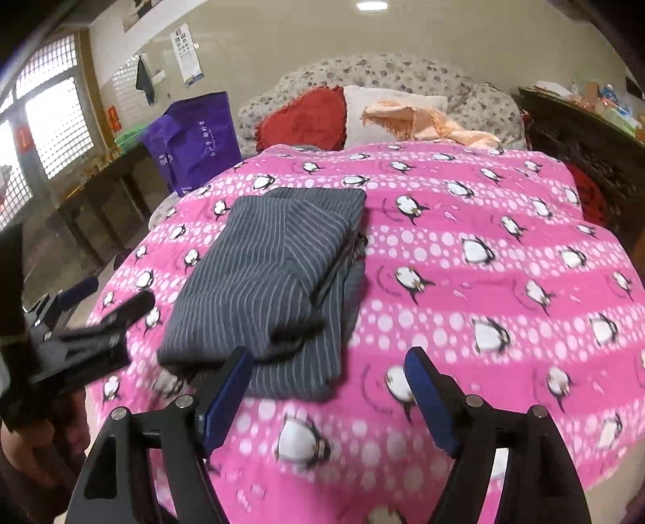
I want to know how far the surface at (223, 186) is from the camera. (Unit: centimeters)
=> About 50.5 cm
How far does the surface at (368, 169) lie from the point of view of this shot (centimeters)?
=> About 44.1 cm
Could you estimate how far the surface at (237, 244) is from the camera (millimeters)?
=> About 329 mm
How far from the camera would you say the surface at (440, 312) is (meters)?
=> About 0.263 m
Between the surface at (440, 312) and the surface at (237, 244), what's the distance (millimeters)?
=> About 278 mm
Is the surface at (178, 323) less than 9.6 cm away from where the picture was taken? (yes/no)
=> No
